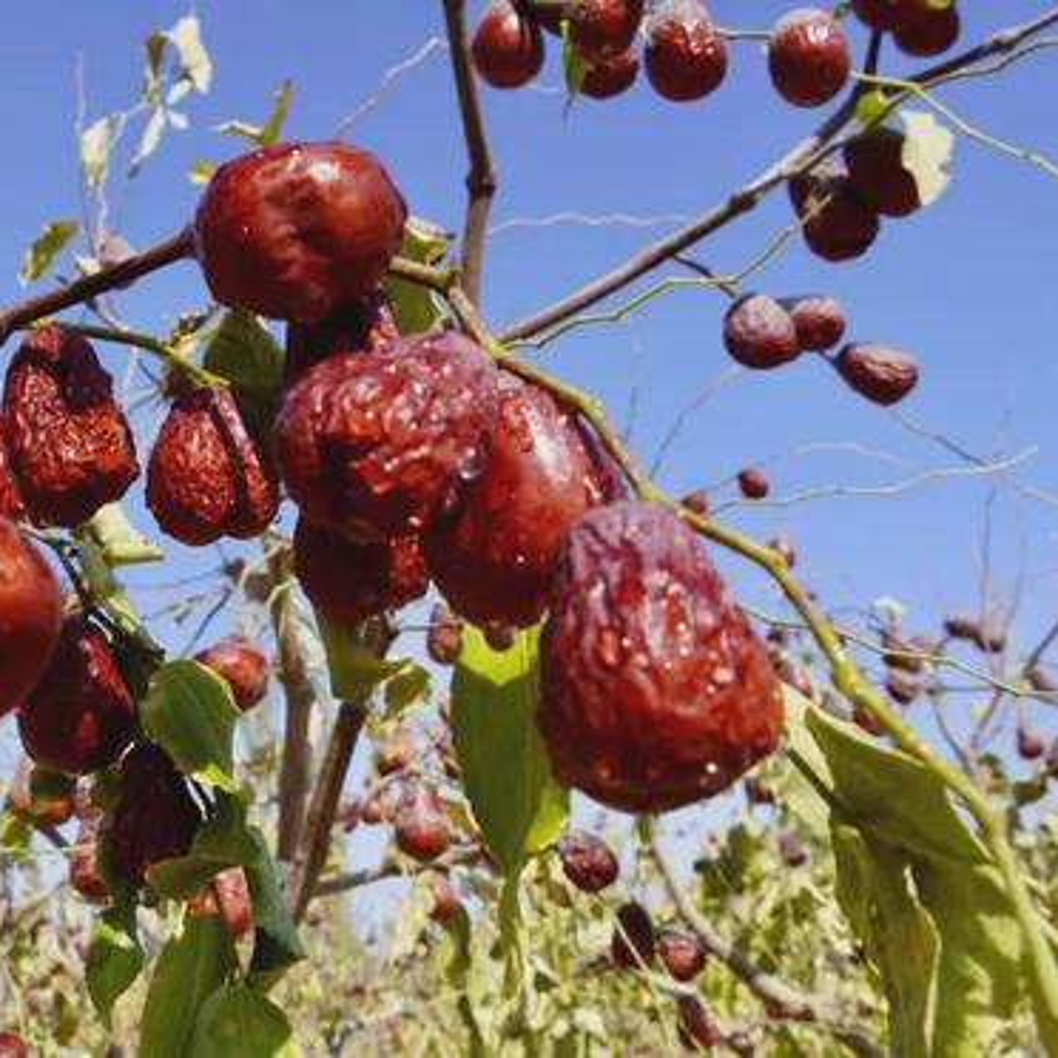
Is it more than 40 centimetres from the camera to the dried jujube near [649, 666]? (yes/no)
no
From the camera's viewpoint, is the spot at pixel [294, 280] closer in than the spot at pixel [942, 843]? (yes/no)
no
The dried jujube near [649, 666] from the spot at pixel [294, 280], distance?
approx. 8.5 centimetres
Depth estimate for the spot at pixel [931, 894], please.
approx. 27.7 centimetres
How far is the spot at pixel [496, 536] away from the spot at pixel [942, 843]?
approx. 6.7 centimetres
